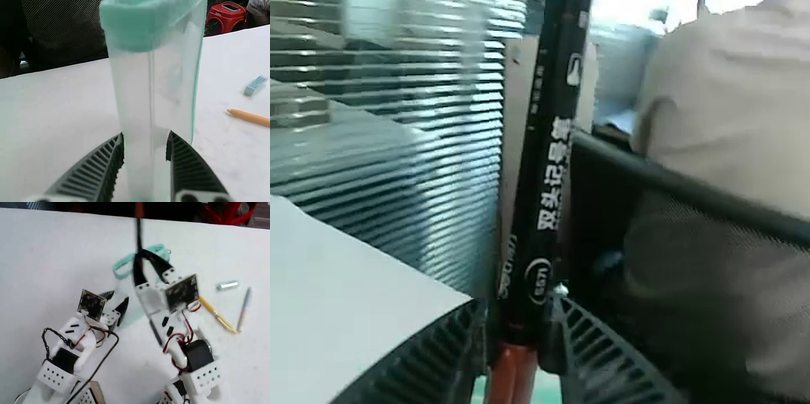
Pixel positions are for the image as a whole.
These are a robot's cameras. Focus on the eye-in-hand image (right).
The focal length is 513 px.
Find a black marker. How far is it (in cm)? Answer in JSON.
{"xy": [543, 157], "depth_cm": 12.3}
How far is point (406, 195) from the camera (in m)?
1.09
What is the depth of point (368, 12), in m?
0.90
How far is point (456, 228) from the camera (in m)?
1.26
